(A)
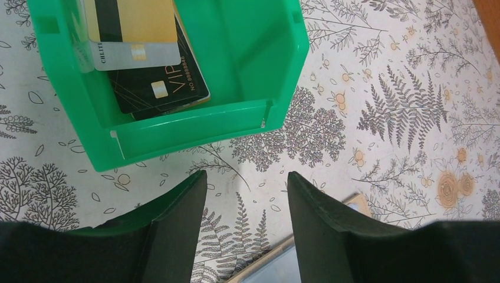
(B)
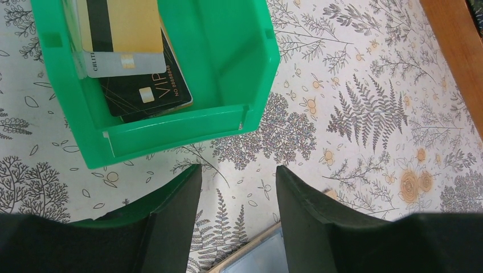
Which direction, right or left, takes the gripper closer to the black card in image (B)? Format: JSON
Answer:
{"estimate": "left"}
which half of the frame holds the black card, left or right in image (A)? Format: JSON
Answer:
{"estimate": "left"}
